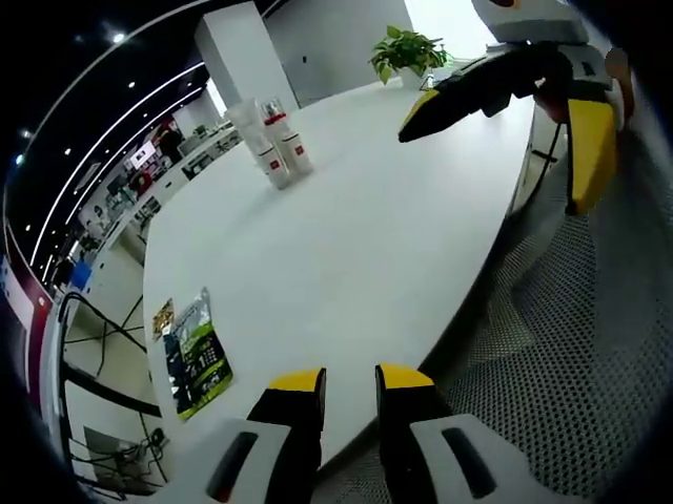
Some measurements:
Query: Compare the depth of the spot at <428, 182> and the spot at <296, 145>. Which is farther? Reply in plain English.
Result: The spot at <296, 145> is further away.
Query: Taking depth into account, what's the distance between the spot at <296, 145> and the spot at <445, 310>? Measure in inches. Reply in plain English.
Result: Best guess: 13.7 in.
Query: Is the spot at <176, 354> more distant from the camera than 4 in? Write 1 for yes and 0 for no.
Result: 1
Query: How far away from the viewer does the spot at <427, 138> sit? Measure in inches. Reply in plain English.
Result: I'd say 14.6 in.
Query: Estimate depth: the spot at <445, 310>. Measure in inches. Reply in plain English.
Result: Estimated at 6.5 in.
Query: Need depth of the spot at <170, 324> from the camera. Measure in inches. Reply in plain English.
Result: Roughly 9.5 in.
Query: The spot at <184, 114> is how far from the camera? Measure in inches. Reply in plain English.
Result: Its depth is about 126.9 in.
